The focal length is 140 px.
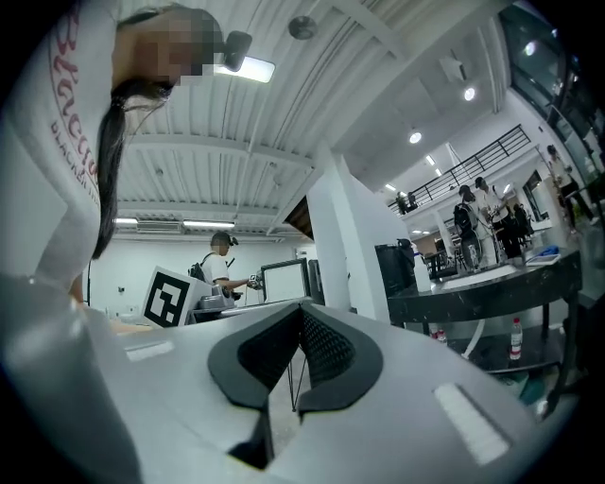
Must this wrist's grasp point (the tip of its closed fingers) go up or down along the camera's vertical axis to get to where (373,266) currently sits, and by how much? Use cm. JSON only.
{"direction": "down", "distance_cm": 19.7}

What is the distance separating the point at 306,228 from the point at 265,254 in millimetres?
1640

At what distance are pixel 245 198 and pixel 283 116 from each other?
5.946 feet

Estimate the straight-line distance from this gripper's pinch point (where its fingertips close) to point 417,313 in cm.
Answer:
80.5

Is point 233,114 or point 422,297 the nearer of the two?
point 422,297

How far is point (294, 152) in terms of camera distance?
1887 millimetres

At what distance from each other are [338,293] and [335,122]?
2.324m

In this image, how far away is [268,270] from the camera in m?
1.067

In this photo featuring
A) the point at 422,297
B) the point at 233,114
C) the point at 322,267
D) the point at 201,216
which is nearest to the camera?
the point at 422,297

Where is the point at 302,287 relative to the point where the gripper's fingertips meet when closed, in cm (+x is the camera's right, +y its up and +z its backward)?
(-0.5, -27.4, -82.8)

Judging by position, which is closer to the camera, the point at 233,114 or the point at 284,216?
the point at 233,114

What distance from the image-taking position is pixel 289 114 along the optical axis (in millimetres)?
1319

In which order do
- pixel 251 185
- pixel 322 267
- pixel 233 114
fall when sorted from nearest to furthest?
pixel 233 114 < pixel 322 267 < pixel 251 185

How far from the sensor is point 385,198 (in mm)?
7881

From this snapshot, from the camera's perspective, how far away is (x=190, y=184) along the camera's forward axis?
2.012 m

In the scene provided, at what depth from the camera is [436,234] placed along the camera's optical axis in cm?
582.4

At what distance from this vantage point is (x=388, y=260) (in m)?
1.626

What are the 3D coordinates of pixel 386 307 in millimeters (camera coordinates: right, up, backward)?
(774, -642, -1160)

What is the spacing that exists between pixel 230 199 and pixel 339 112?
2.452 meters

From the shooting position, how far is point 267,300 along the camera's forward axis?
1.027 meters

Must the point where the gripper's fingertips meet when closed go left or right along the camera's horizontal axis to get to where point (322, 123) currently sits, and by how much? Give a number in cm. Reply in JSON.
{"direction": "right", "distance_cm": 24.1}

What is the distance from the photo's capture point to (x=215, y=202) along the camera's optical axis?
2.644 meters

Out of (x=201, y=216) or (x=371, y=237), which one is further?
(x=201, y=216)

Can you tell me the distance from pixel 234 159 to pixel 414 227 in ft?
24.320

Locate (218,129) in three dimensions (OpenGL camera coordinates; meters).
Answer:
(-1.017, 1.313, -1.308)

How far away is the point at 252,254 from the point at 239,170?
2760mm

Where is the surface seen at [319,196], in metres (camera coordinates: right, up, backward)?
(0.268, 0.766, -2.446)
